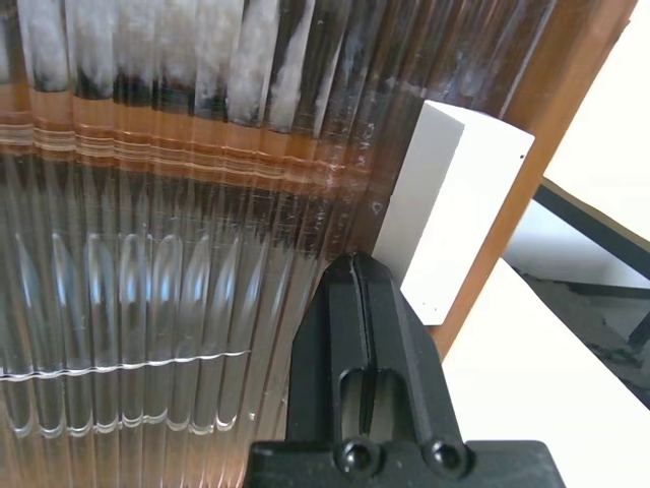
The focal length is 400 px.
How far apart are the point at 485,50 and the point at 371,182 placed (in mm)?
39

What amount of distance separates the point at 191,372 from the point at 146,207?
0.188ft

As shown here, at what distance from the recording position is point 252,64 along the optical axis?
0.082m

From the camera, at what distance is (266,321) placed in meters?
0.116

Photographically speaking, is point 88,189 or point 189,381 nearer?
point 88,189

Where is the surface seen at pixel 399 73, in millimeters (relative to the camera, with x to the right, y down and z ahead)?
(18, -38, 90)

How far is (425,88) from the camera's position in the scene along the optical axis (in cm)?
9.1

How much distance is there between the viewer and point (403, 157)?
3.87 inches

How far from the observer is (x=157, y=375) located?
120 millimetres

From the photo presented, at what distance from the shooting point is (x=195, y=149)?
8.7cm

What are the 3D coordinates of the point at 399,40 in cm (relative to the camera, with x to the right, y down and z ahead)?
(1.8, -4.4, 8.6)

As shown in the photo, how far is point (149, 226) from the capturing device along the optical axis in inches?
3.61

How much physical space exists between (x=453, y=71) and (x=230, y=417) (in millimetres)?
126

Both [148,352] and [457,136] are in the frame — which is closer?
[457,136]

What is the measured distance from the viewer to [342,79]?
88 millimetres

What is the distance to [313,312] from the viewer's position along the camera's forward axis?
0.265ft

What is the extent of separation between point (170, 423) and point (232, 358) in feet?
0.120

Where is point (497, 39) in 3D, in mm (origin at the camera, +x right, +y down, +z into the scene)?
(41, -47, 91)

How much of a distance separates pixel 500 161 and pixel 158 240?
81 millimetres

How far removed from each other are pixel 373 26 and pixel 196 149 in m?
0.046

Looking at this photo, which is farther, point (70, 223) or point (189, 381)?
point (189, 381)
